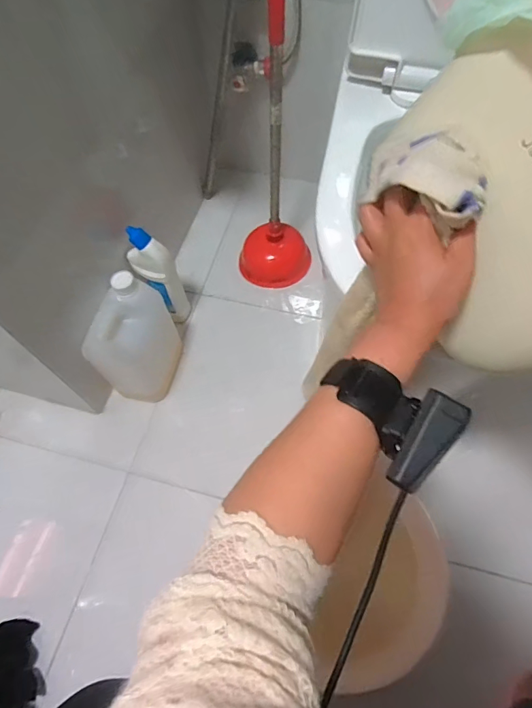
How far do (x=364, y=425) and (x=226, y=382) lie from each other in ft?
1.94

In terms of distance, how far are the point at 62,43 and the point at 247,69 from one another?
1.102ft

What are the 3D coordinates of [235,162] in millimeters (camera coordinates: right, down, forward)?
(-76, -474, 1076)

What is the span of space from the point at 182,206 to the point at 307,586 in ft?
2.99

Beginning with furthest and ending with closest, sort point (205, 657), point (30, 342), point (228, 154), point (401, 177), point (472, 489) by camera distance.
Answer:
point (228, 154) > point (472, 489) > point (30, 342) > point (401, 177) > point (205, 657)

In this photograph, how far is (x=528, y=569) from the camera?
728mm

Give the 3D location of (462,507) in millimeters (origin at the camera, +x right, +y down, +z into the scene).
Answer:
(349, 273, 776)

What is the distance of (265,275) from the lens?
3.212ft

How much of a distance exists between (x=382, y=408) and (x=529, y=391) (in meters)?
0.63

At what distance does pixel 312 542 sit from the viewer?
9.84 inches

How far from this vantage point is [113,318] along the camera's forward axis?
2.265 ft

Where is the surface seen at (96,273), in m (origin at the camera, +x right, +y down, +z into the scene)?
(-0.306, -0.146, 0.790)

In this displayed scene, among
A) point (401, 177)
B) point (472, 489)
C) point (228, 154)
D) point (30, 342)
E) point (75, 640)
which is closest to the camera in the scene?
point (401, 177)

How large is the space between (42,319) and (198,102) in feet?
1.98

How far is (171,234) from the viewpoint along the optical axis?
986 mm

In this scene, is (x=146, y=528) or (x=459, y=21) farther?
(x=146, y=528)

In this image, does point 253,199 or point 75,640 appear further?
point 253,199

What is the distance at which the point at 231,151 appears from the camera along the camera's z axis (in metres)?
1.04

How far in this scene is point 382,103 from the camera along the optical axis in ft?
2.08

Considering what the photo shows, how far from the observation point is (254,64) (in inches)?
33.61

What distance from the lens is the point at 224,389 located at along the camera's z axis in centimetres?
85.6

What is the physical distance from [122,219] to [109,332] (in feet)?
0.95
